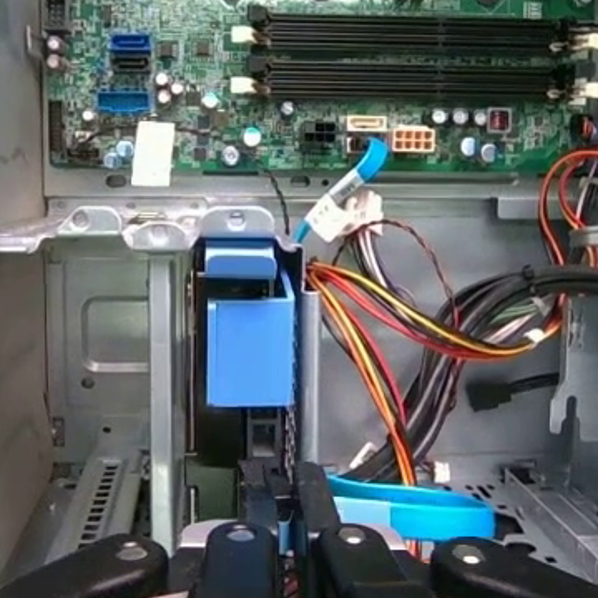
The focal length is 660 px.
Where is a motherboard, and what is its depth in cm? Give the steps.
Location: (369, 17)
Edges: (44, 2), (593, 2)
Size in pixels = 593 − 44 = 549 px
Physical size ≈ 24.4 cm
Distance = focal length × physical size ÷ size in pixels = 660 × 24.4 ÷ 549 = 29.3 cm
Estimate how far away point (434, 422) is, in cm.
25.7
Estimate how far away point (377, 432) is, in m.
0.32
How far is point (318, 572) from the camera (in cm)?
10.9
